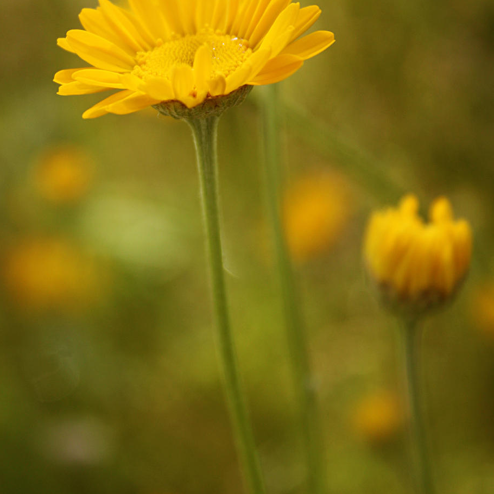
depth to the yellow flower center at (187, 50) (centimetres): 13
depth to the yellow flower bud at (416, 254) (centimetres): 14
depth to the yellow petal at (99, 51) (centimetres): 12
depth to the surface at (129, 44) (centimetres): 13
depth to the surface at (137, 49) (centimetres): 13
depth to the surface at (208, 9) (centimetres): 13
